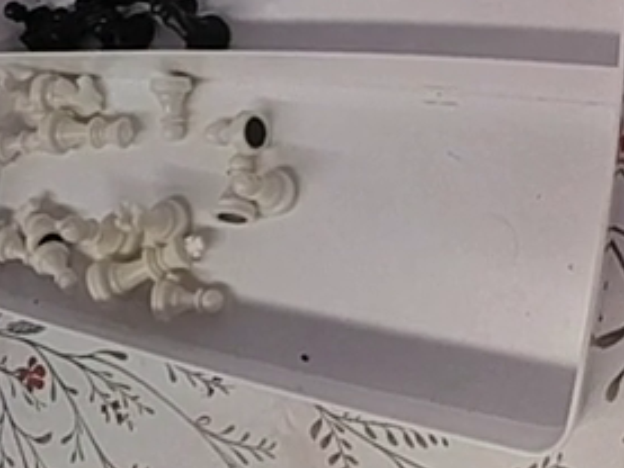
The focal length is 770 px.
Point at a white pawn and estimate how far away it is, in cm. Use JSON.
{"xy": [172, 298], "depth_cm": 26.6}
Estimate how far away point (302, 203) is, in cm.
26.1
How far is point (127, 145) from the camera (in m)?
0.296
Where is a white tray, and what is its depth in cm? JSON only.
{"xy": [442, 104], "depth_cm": 24.1}
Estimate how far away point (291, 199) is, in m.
0.260
